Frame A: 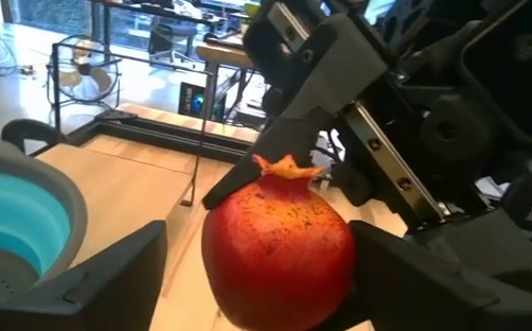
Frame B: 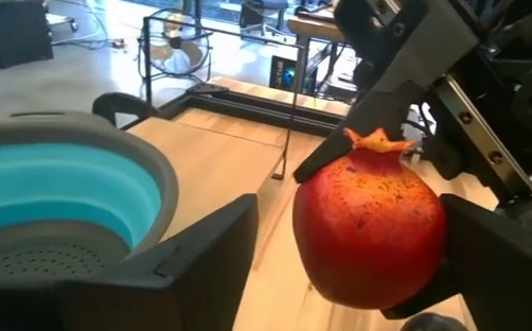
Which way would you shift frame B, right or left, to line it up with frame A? left
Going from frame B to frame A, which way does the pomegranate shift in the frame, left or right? left
